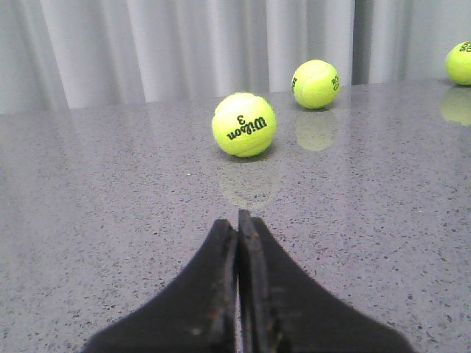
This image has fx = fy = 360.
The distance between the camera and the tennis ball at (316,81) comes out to 49 cm.
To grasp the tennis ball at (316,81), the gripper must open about 7 cm.
